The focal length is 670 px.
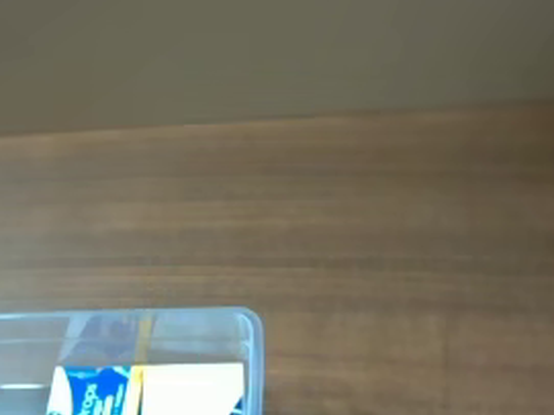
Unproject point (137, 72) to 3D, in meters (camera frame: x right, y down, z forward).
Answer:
(-0.166, -0.159, 0.775)

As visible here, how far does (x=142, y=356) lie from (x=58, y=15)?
0.41 meters

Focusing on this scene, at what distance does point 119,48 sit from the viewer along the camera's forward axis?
753 mm

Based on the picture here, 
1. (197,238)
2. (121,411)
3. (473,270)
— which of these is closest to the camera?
(121,411)

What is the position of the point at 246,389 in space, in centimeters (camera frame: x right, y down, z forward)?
(-2.3, 12.8, 46.4)

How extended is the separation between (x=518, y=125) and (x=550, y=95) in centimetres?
5.6

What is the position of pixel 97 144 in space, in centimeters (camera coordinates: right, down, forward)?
(-22.8, -8.0, 82.0)

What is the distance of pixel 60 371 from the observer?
53.2 cm

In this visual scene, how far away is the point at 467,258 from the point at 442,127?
19.2cm

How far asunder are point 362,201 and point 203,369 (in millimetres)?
268

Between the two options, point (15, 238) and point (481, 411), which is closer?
point (481, 411)

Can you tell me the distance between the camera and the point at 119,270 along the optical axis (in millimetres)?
664

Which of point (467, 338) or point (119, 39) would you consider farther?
point (119, 39)

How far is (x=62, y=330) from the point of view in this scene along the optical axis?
515 millimetres

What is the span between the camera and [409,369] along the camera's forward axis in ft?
1.83

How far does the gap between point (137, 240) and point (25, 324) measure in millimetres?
199

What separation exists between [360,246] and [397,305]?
3.05 inches

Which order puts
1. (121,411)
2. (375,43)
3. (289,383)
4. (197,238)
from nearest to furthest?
(121,411) < (289,383) < (197,238) < (375,43)

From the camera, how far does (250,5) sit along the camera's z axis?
0.71 m

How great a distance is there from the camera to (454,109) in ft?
2.61

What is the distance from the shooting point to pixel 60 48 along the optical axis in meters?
0.76

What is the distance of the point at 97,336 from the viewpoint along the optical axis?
0.52 m

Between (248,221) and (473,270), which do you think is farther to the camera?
(248,221)
